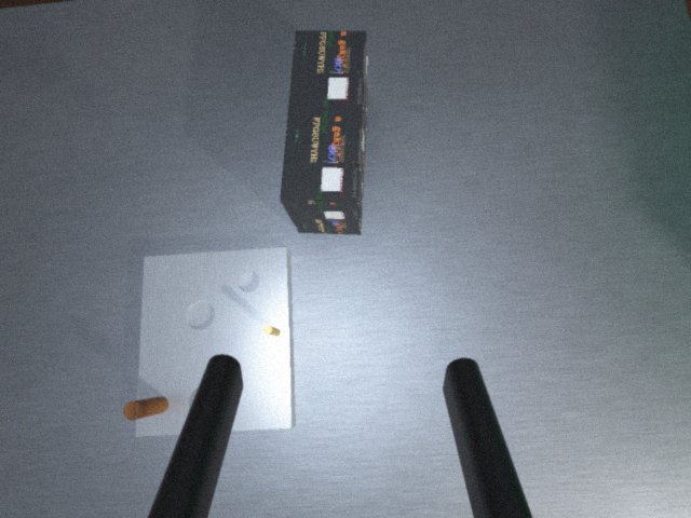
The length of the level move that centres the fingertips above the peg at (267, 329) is 6.4 centimeters.
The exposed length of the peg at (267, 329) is 2.8 centimeters.
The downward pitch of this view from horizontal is 77°.
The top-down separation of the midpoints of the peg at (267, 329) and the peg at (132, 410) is 9.3 centimeters.
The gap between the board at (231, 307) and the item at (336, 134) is 1.5 centimeters.
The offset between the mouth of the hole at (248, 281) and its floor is 0.5 centimeters.
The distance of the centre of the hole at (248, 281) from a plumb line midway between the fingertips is 10.1 centimeters.
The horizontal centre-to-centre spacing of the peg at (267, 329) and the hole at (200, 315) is 5.7 centimeters.
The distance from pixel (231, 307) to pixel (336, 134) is 14.2 centimeters.
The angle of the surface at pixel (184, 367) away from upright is 90°.
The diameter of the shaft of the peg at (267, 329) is 0.6 centimeters.
